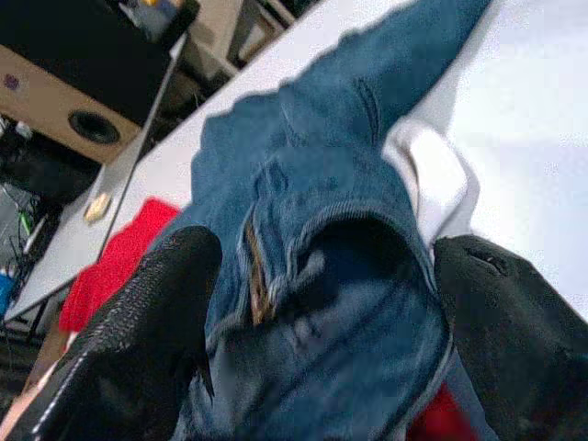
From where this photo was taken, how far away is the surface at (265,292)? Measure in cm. about 11.7 centimetres
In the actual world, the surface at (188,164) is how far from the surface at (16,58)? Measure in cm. about 47.3 centimetres
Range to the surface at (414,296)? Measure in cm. about 10.8 centimetres
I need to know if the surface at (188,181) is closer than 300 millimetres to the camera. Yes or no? no
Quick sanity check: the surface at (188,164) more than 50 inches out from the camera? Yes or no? no
